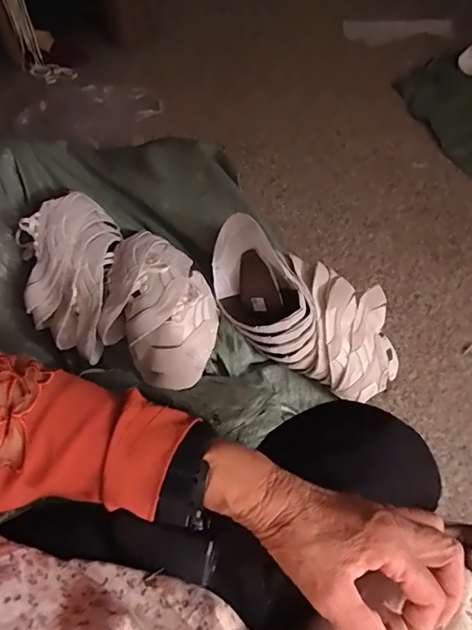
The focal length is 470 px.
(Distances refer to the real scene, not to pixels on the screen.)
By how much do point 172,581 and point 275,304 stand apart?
1.698ft

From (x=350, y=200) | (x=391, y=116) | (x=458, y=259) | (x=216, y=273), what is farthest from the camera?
(x=391, y=116)

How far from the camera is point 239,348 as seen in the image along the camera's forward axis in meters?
0.826

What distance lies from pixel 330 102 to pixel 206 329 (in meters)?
1.106

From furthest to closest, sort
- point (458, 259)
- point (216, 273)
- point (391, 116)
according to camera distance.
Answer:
point (391, 116), point (458, 259), point (216, 273)

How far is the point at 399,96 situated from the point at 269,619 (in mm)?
1548

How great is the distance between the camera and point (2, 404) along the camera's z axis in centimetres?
28.7

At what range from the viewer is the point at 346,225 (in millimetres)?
1171

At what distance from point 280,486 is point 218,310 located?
53.2cm

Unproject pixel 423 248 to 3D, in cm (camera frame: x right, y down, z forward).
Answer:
(44.3, -15.9, 112.1)

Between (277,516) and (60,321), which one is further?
(60,321)

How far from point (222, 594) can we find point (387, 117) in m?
1.454

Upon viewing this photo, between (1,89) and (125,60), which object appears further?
(125,60)

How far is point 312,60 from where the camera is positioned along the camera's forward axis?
1691 mm

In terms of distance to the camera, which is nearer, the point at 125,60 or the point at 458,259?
the point at 458,259

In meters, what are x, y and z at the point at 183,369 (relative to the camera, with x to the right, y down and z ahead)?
(-0.081, 0.082, 0.723)

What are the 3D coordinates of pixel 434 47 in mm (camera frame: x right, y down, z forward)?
(717, -971, 1677)

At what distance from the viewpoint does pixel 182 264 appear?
30.21 inches

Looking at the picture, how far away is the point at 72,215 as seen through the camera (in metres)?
0.732

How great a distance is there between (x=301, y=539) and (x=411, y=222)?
104.6 cm

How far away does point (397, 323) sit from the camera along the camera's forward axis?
100.0 centimetres

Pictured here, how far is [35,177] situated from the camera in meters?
0.794

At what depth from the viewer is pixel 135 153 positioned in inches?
35.87
